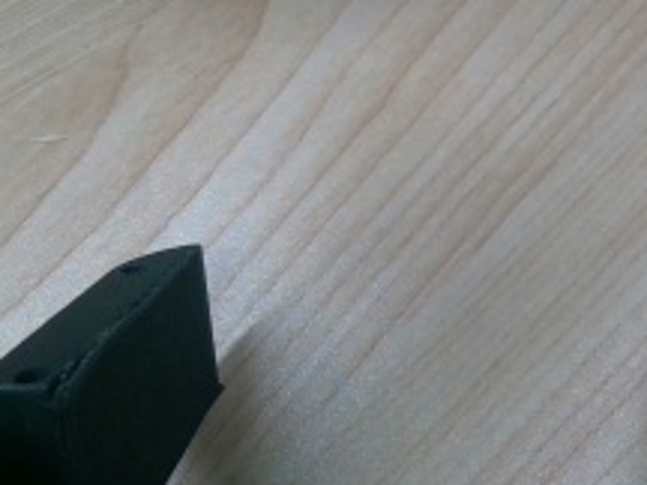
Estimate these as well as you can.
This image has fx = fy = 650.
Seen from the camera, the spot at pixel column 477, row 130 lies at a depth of 121 millimetres.
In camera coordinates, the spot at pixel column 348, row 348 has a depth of 104 millimetres.
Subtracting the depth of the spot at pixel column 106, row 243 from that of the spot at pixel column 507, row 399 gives -24 millimetres.
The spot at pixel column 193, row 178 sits 124 millimetres from the camera.
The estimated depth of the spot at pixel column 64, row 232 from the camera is 122 millimetres.
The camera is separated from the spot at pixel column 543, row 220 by 110 millimetres.
